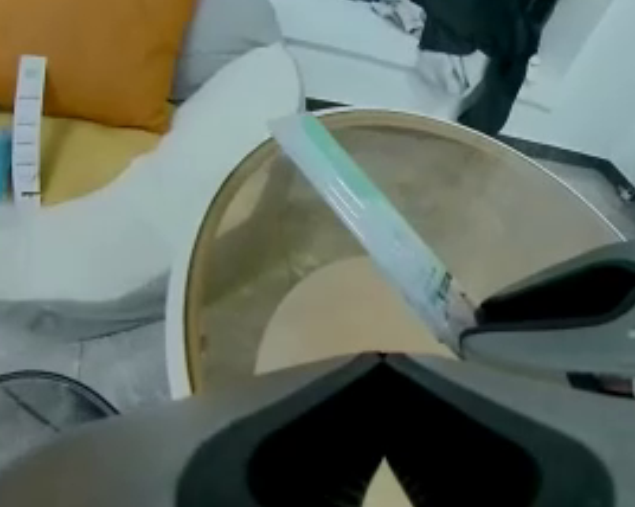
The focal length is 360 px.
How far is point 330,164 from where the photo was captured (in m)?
0.215

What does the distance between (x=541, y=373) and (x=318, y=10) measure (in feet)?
3.611

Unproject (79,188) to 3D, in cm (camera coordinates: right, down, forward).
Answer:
(-38.1, -8.8, 52.6)

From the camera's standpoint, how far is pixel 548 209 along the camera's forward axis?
49.9cm

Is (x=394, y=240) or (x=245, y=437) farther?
(x=394, y=240)

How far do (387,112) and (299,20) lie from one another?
24.65 inches

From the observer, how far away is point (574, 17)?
39.33 inches

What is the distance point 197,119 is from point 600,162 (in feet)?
7.188

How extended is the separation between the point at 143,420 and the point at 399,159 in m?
0.488

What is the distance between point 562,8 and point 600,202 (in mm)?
1025

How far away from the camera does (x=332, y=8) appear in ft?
3.085

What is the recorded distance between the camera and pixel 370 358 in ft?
0.357

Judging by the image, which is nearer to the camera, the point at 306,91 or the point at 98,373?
the point at 98,373

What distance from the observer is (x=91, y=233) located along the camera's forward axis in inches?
20.23

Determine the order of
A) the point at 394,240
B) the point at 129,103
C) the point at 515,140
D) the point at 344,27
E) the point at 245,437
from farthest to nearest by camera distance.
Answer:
the point at 515,140
the point at 344,27
the point at 129,103
the point at 394,240
the point at 245,437

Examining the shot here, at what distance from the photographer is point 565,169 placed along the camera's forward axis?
5.166 feet

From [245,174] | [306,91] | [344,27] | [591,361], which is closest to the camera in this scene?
[591,361]

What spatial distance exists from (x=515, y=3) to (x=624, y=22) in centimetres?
56.7

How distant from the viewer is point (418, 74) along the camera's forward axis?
1.035m

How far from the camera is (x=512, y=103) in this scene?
1127mm

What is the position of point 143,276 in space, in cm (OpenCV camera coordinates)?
(-25.8, 3.9, 52.7)

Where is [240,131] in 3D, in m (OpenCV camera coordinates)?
(-0.138, -0.206, 0.595)
